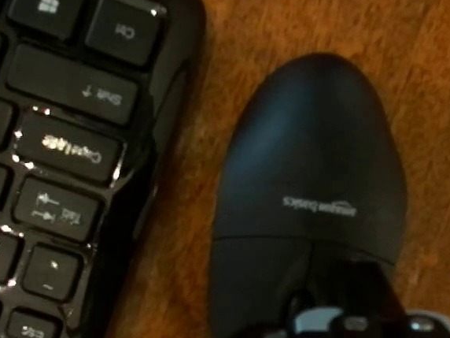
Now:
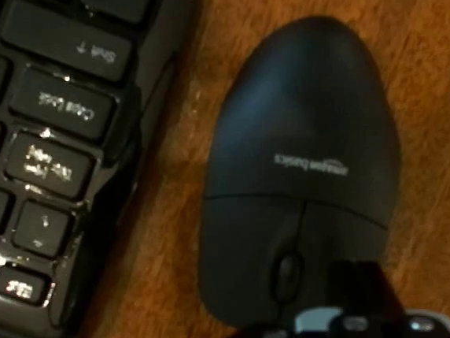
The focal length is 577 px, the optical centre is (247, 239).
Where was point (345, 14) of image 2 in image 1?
[348, 49]
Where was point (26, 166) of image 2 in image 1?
[34, 211]
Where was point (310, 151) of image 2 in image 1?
[318, 193]
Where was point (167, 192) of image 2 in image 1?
[173, 228]
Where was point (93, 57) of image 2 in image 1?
[99, 101]
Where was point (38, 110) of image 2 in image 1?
[45, 154]
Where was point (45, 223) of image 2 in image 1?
[54, 267]
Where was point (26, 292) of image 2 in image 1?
[37, 336]
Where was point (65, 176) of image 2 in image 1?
[74, 219]
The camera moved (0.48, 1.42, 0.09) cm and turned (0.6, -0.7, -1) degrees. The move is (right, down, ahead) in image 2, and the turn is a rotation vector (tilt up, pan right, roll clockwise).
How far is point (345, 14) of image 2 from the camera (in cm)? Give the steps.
Match in image 1: (348, 49)
Lens distortion: small
With the camera's turn undone = (348, 49) rotated by (-0.6, 0.7, 1) degrees = (358, 57)
Parallax in y = 57 - 14 = 43 px
Pixels from centre = 57 - 239 = -182 px
Depth = (focal length * move down - pixels from centre * move ahead) / parallax = (577 * 1.42 - (-182) * 0.09) / 43 = (819.34 - (-16.38)) / 43 = 835.72 / 43 = 19.4 cm
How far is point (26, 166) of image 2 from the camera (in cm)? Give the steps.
Match in image 1: (34, 211)
Lens distortion: small
With the camera's turn undone = (34, 211) rotated by (-0.6, 0.7, 1) degrees = (43, 214)
Parallax in y = 214 - 166 = 48 px
Pixels from centre = 214 - 239 = -25 px
Depth = (focal length * move down - pixels from centre * move ahead) / parallax = (577 * 1.42 - (-25) * 0.09) / 48 = (819.34 - (-2.25)) / 48 = 821.59 / 48 = 17.1 cm
